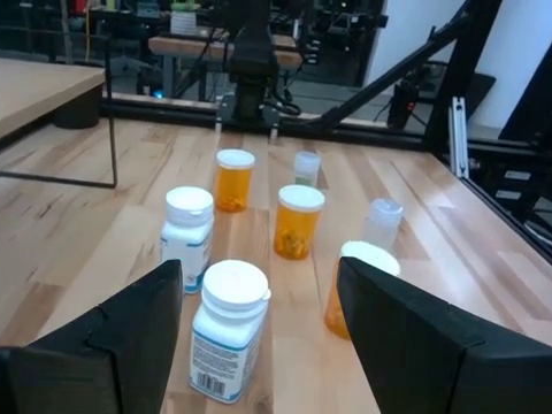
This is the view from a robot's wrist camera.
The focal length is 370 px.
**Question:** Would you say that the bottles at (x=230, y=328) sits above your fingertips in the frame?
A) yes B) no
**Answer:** B

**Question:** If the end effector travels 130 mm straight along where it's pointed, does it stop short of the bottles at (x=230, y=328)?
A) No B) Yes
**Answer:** A

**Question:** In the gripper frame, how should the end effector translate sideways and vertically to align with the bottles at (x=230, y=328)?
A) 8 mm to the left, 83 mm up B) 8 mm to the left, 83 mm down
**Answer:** B

